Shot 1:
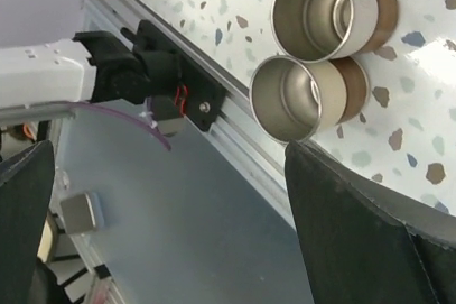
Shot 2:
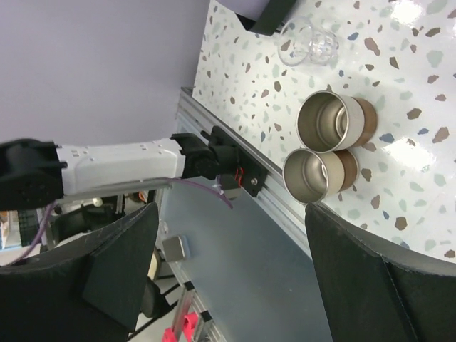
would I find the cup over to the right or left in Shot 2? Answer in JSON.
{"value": "right"}
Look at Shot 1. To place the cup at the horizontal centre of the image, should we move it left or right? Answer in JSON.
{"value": "left"}
